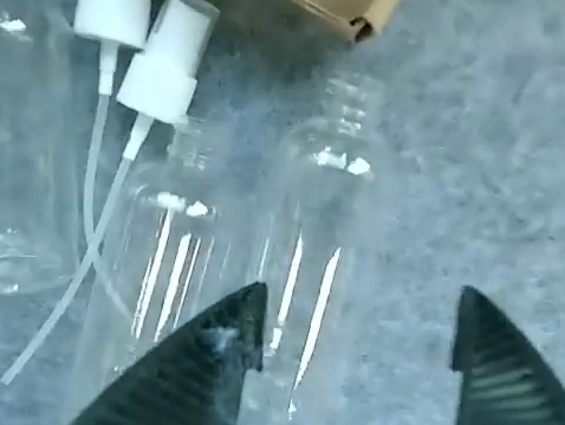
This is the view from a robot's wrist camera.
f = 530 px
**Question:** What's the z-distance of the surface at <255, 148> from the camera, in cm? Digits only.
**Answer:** 19.4

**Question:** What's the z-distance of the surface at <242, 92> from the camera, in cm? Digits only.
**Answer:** 19.1

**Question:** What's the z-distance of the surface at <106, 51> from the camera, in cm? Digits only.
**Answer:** 18.3

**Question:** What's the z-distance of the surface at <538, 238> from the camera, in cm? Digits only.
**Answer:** 19.4

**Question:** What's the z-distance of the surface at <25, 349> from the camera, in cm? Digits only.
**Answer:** 21.5

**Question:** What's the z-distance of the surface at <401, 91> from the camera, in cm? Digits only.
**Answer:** 18.7

